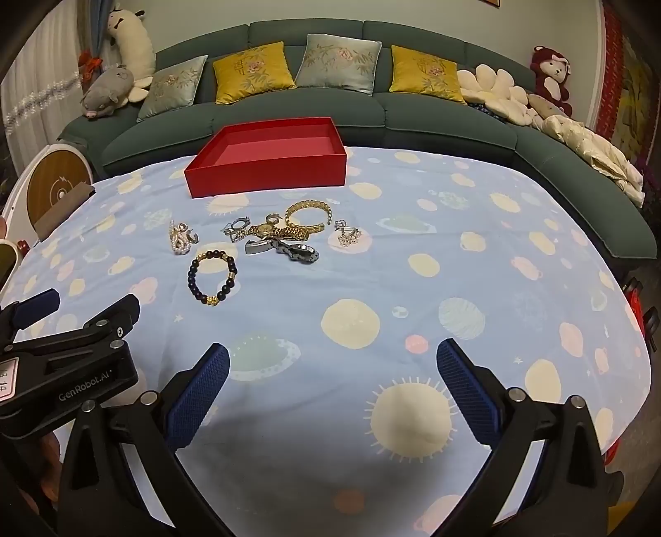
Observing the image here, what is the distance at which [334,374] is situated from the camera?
0.176 metres

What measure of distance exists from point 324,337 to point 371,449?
0.311ft

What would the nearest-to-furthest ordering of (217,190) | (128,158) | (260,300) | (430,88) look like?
(260,300), (217,190), (128,158), (430,88)

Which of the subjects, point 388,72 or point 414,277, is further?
point 388,72

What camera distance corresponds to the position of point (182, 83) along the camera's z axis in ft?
3.110

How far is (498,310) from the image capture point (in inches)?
8.32

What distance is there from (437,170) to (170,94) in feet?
4.727

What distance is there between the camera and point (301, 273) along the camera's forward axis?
0.802ft

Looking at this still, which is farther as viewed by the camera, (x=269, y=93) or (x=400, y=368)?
(x=269, y=93)

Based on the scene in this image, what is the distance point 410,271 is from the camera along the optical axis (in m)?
0.247

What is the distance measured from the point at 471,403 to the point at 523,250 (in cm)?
30.5

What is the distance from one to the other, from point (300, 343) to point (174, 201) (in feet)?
1.039

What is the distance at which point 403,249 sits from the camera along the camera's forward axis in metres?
0.269

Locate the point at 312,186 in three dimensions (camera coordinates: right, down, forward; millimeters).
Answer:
(-27, -118, 356)

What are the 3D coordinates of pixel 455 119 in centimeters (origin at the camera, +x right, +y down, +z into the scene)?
(54.1, -64.3, 86.7)

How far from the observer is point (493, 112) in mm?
956

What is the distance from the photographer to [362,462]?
13.0 cm

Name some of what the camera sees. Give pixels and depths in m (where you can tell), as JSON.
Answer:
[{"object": "empty red box", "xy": [268, 176], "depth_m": 0.336}, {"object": "green sofa", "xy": [413, 111], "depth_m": 0.869}, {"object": "gold watch", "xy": [272, 230], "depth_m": 0.283}, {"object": "gold bangle", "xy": [308, 211]}, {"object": "silver watch", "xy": [289, 249], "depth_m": 0.252}, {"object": "dark bead bracelet", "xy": [212, 278]}]
